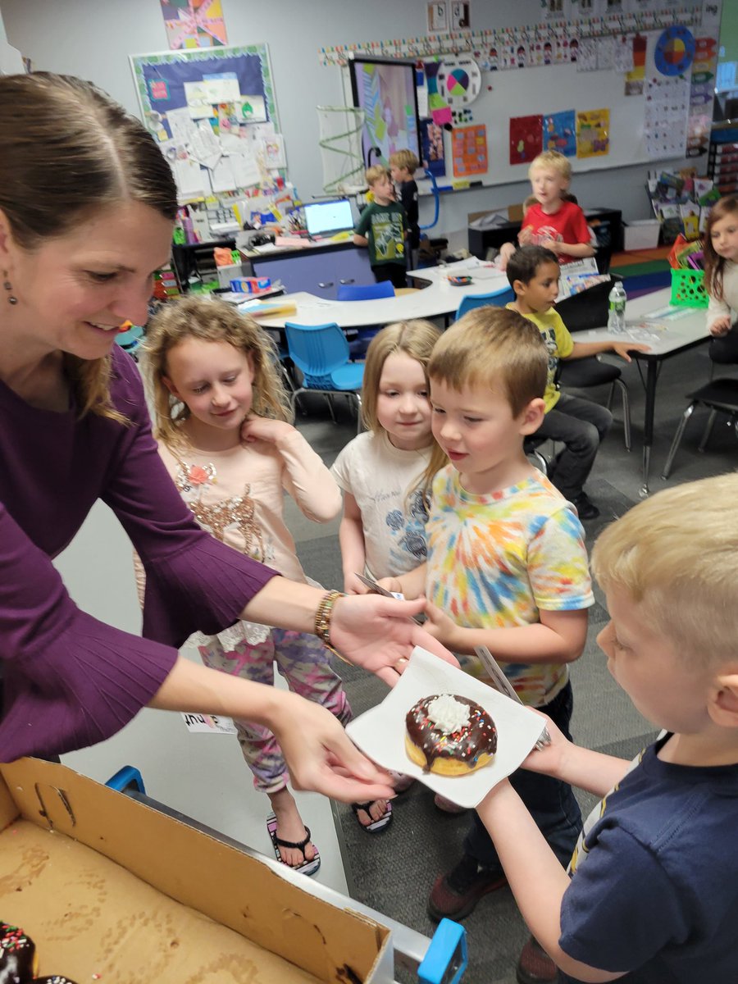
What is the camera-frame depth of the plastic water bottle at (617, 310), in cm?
339.1
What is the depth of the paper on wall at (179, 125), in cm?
647.3
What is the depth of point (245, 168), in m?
6.734
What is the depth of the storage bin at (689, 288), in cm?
367.8
